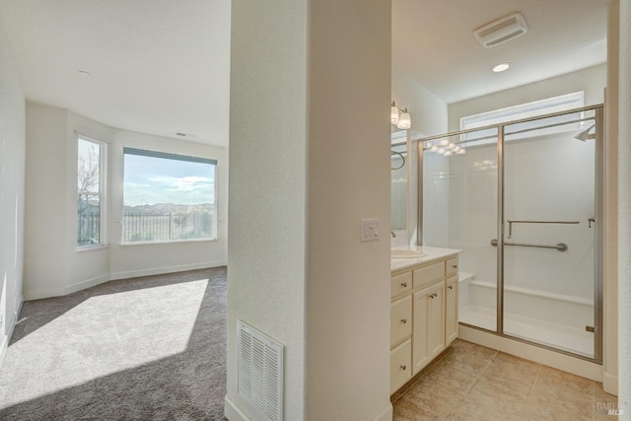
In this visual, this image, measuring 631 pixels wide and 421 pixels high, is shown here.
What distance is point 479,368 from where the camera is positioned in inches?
90.4

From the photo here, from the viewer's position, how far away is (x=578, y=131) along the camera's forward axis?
288 centimetres

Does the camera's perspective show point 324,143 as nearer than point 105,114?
Yes

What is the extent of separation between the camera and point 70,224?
4125mm

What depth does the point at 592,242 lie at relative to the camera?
9.52 feet

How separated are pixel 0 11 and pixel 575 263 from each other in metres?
5.57

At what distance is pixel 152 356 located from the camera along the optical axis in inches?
94.9

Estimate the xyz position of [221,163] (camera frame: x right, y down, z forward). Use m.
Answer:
(-2.11, -1.06, 6.29)

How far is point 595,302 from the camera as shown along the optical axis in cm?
230

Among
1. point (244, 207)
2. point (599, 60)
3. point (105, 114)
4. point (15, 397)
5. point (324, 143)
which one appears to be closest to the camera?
point (324, 143)

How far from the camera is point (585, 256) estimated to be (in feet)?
9.72

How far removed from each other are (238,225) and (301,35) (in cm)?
102

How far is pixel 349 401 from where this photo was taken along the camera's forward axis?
55.5 inches

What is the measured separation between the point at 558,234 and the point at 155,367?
4205 mm

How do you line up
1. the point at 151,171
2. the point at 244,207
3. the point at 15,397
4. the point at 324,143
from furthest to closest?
the point at 151,171, the point at 15,397, the point at 244,207, the point at 324,143

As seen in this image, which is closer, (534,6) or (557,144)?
(534,6)

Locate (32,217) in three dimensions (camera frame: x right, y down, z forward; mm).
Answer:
(-3820, 93, 3793)

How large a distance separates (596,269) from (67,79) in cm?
542

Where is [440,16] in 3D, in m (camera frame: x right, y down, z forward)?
(0.98, -1.53, 2.21)

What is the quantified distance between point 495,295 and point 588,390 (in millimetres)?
1248

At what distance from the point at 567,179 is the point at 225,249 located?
5.94 meters

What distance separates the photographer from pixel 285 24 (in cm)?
133

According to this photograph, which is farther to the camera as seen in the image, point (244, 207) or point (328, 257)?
point (244, 207)
